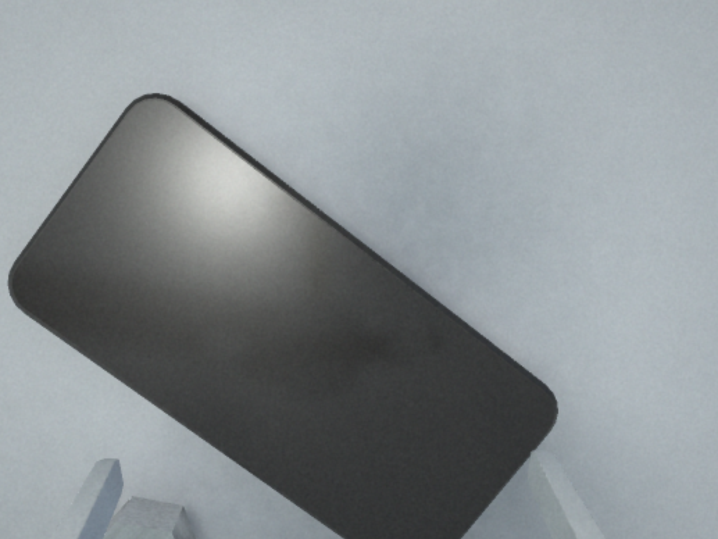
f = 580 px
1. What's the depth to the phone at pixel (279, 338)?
6 in
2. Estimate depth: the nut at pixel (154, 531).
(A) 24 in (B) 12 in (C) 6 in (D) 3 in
(C)
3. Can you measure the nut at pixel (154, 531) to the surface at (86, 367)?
2 in
